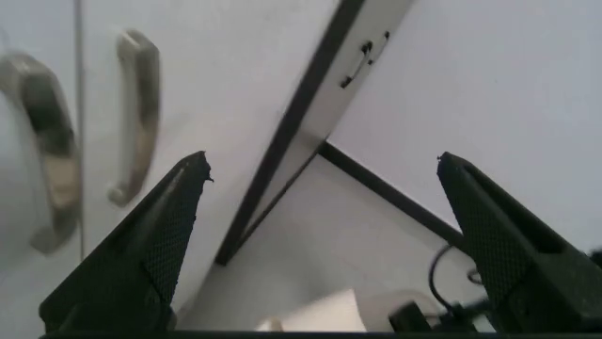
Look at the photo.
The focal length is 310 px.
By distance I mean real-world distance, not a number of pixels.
[INFO] point-to-point distance the spot at pixel <310, 212>–the spot at pixel <297, 240>: 10 cm
[INFO] point-to-point distance the spot at pixel <269, 263>–the spot at pixel <230, 286>: 14 cm
[INFO] point-to-point distance the spot at pixel <294, 251>–the spot at pixel <590, 241>: 90 cm
[INFO] the spot at pixel <297, 240> camera distance: 99 cm
[INFO] depth at the spot at pixel <310, 212>: 103 cm
[INFO] the spot at pixel <269, 263> distance to camera: 95 cm
[INFO] the spot at pixel <590, 241> distance to camera: 91 cm
